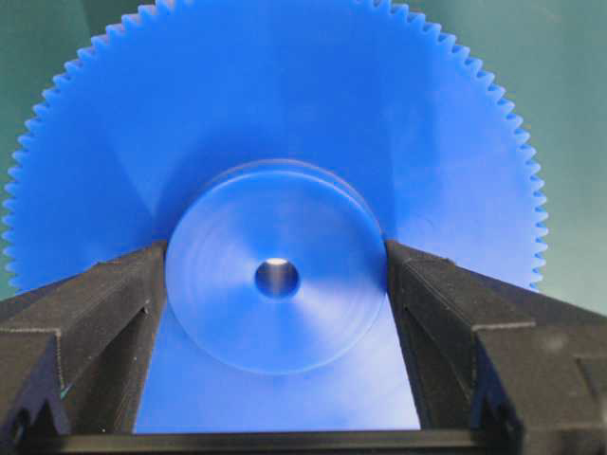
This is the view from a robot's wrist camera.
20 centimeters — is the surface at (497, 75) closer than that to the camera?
no

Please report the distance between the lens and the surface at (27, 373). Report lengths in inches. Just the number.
3.5

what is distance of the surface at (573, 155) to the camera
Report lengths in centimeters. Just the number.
28.3

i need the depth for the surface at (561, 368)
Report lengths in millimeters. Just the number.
87

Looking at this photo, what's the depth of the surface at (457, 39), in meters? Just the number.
0.271

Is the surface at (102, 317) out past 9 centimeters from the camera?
yes

